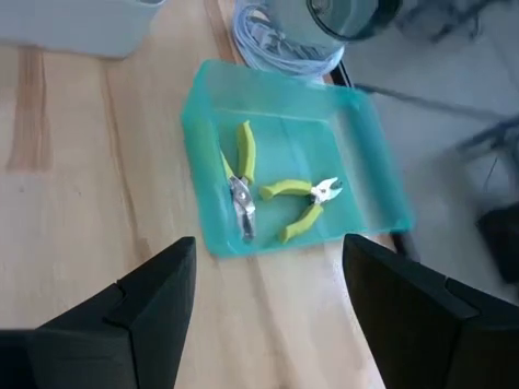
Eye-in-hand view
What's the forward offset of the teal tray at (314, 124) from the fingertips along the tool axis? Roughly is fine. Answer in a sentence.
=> In the pointing direction, the distance still to close between the jaws and the teal tray at (314, 124) is 40 cm.
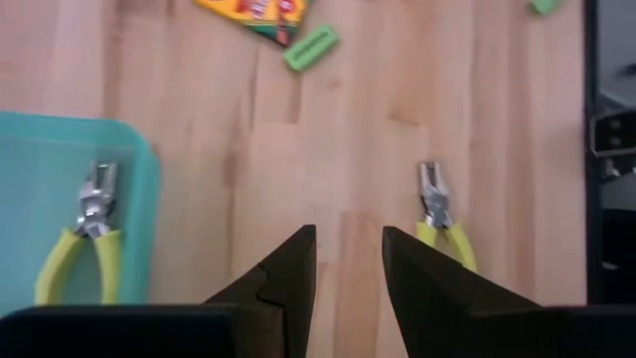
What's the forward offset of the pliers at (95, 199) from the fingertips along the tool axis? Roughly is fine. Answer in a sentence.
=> In the pointing direction, the distance still to close between the jaws and the pliers at (95, 199) is 14 cm.
